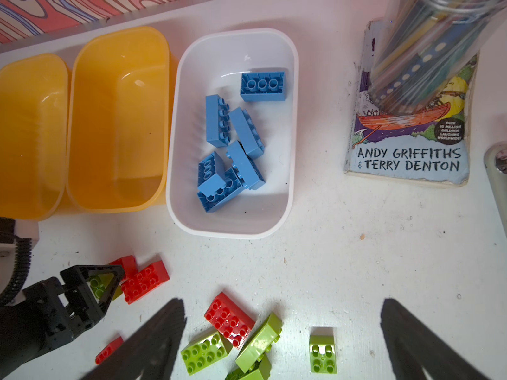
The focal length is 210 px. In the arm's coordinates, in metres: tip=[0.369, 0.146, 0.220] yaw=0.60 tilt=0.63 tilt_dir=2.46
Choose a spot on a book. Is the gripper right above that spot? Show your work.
Book: at (413, 154)
Going straight down, the gripper lands at: (308, 248)
Offset right in the picture ≈ 0.130 m
Offset up in the picture ≈ 0.110 m
Picture right, in the arm's axes = (cos(yaw), sin(yaw)) = (cos(0.60), sin(0.60)) = (0.825, 0.565)
Picture up, in the arm's axes = (-sin(yaw), cos(yaw)) = (-0.565, 0.825)
Move = offset right × picture right + offset up × picture up = 0.130 × (0.825, 0.565) + 0.110 × (-0.565, 0.825) = (0.045, 0.164) m
Target = tip + move = (0.369, 0.146) + (0.045, 0.164) = (0.414, 0.310) m
Length of the move = √(0.045² + 0.164²) = 0.170 m
Lined up (within 0.02 m)? 0.170 ≥ 0.02, so no
